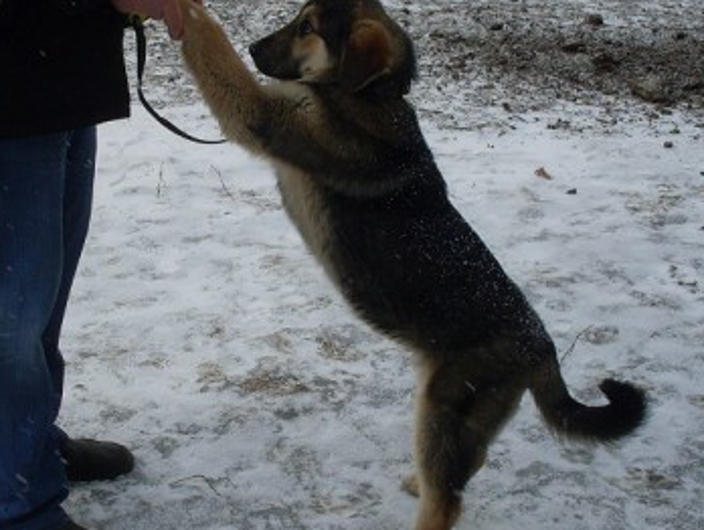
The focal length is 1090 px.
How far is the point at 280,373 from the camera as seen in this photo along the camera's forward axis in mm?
3804

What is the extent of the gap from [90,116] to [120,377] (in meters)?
1.53

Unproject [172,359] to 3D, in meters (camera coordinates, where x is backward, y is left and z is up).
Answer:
(-3.86, 0.64, -0.33)

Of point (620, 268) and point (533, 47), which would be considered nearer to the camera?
point (620, 268)

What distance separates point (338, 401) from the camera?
12.0ft

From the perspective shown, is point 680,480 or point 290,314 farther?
point 290,314

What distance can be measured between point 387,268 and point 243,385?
102cm

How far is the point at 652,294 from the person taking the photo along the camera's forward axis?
14.4ft

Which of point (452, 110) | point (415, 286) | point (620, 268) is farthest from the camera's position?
point (452, 110)

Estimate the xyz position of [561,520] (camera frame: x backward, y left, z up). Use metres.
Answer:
(-3.15, -0.58, -0.71)

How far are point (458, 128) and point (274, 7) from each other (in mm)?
2575

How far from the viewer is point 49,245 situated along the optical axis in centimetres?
254

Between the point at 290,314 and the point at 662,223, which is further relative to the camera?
the point at 662,223

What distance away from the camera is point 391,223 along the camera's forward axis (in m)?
2.94

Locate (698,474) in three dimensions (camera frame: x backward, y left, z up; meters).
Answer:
(-3.36, -1.02, -0.62)

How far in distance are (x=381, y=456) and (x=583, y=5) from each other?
590 centimetres

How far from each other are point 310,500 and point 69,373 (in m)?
1.08

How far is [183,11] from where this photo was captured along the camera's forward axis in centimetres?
267

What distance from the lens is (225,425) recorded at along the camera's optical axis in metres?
3.51

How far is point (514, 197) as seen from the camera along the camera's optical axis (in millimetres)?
5256

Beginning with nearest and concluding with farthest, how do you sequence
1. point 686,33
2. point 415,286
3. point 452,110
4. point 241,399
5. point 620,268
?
point 415,286, point 241,399, point 620,268, point 452,110, point 686,33

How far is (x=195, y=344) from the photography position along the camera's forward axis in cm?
395

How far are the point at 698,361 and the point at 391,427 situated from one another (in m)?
1.17
